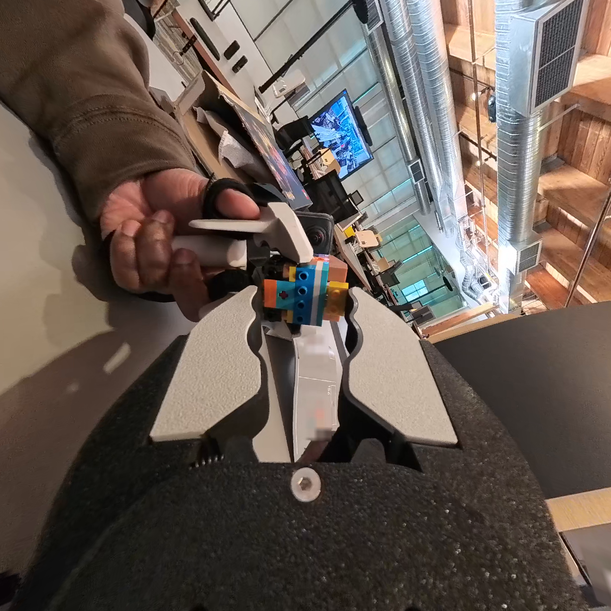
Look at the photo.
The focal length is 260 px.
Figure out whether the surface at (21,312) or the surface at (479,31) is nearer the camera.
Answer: The surface at (21,312)
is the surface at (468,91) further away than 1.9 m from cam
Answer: Yes
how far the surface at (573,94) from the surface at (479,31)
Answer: About 1.73 m
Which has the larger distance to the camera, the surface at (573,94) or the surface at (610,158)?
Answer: The surface at (610,158)
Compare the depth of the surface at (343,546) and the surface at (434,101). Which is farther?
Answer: The surface at (434,101)
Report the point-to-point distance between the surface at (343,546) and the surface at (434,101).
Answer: About 5.70 m
